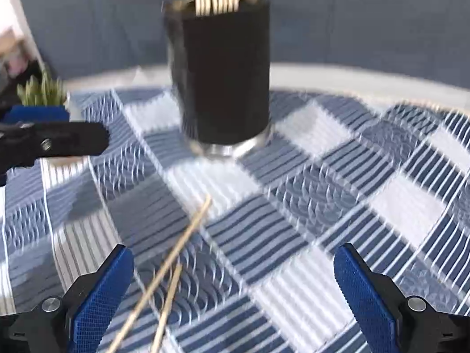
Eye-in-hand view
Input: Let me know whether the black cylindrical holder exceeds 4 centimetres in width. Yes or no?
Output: Yes.
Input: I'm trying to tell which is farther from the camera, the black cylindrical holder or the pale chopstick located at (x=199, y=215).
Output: The pale chopstick.
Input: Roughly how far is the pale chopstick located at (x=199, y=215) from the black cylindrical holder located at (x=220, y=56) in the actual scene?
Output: Around 14.8 centimetres.
